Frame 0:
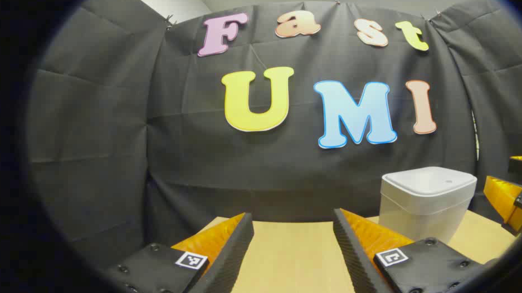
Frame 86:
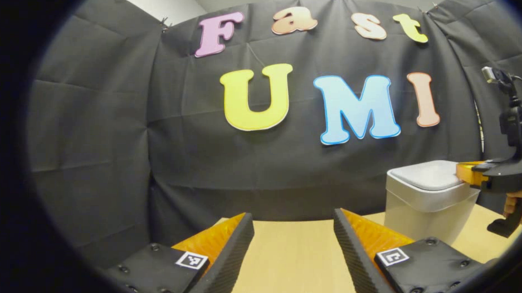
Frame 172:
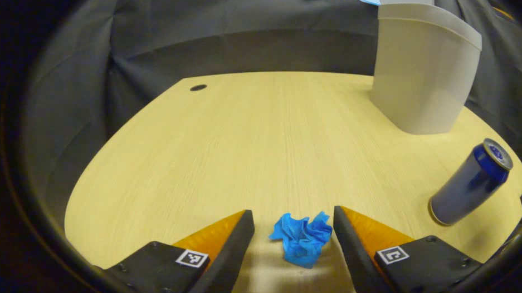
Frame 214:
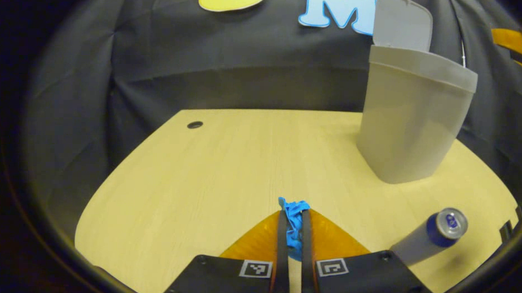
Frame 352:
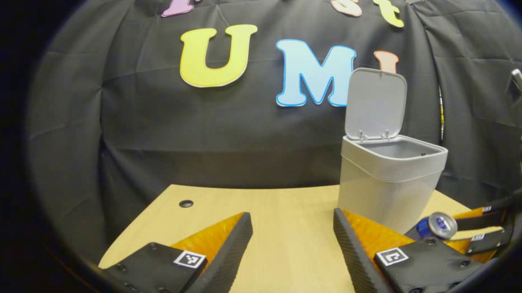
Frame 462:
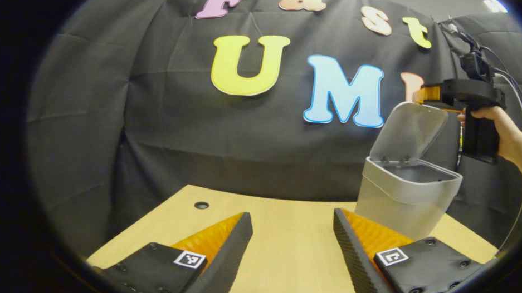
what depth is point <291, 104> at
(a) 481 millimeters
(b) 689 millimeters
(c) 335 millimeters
(b) 689 millimeters
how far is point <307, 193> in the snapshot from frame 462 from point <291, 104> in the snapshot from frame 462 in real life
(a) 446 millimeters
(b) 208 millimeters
(a) 446 millimeters
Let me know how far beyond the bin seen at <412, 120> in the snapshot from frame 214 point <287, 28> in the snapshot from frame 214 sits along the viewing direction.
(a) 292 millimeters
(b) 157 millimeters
(a) 292 millimeters
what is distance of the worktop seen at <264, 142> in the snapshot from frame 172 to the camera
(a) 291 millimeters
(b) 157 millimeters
(a) 291 millimeters
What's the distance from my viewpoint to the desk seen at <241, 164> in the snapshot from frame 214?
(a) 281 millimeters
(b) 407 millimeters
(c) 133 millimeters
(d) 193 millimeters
(b) 407 millimeters
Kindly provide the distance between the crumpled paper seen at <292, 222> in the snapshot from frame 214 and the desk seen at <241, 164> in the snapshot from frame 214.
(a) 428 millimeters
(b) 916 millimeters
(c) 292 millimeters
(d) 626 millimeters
(c) 292 millimeters
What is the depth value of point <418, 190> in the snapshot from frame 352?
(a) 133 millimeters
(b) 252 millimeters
(b) 252 millimeters
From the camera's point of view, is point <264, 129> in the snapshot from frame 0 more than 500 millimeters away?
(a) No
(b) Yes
(b) Yes
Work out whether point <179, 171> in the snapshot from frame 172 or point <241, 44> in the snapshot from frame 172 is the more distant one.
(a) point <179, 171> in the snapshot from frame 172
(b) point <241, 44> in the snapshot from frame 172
(b) point <241, 44> in the snapshot from frame 172
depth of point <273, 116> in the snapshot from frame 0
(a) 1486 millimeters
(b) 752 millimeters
(b) 752 millimeters
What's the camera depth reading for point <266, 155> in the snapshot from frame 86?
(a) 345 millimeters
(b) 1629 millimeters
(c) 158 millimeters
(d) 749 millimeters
(d) 749 millimeters
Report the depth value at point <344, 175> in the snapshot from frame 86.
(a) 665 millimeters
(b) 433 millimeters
(a) 665 millimeters
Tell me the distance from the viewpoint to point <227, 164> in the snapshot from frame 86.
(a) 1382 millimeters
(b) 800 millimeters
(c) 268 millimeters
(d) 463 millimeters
(b) 800 millimeters
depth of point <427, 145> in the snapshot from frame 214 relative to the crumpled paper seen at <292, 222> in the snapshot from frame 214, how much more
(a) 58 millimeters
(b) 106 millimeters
(b) 106 millimeters
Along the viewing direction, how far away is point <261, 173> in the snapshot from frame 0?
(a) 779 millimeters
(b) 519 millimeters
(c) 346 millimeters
(a) 779 millimeters
